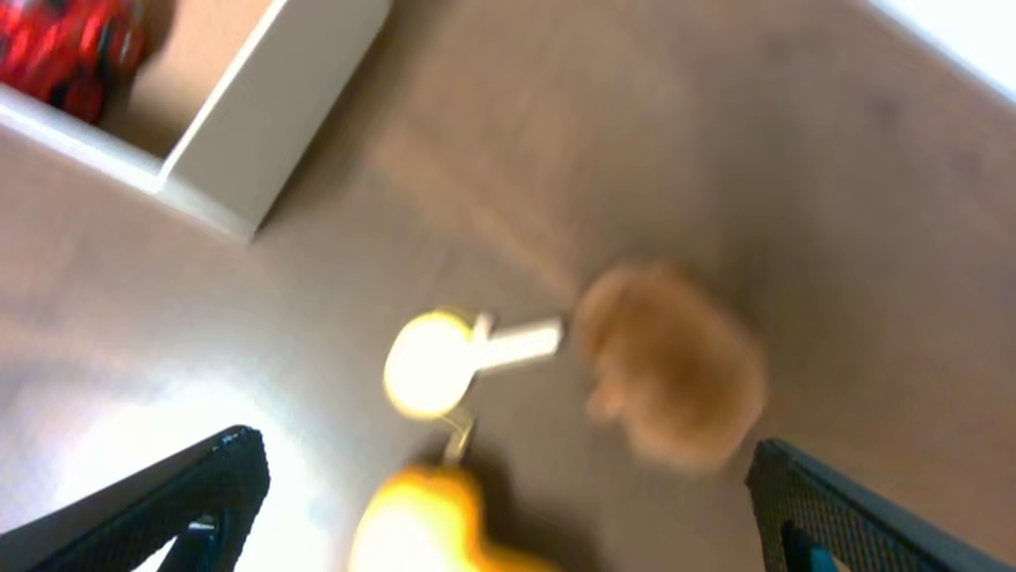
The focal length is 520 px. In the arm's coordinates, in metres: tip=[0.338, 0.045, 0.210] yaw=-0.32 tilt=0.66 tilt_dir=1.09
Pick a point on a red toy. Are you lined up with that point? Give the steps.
Red toy: pixel (72, 40)
Spot straight below the gripper: (460, 422)
Offset right in the picture ≈ -0.226 m
Offset up in the picture ≈ 0.209 m
Picture right, in the arm's axes = (cos(yaw), sin(yaw)) = (cos(-0.32), sin(-0.32)) = (0.949, -0.315)
Picture up, in the arm's axes = (-sin(yaw), cos(yaw)) = (0.315, 0.949)
Move = offset right · picture right + offset up · picture up = -0.226 · (0.949, -0.315) + 0.209 · (0.315, 0.949) = (-0.149, 0.270) m
New position = tip + move = (0.338, 0.045) + (-0.149, 0.270) = (0.189, 0.315) m
Length of the move = √((-0.149)² + 0.270²) = 0.308 m
Lined up (within 0.02 m)? 0.308 ≥ 0.02, so no
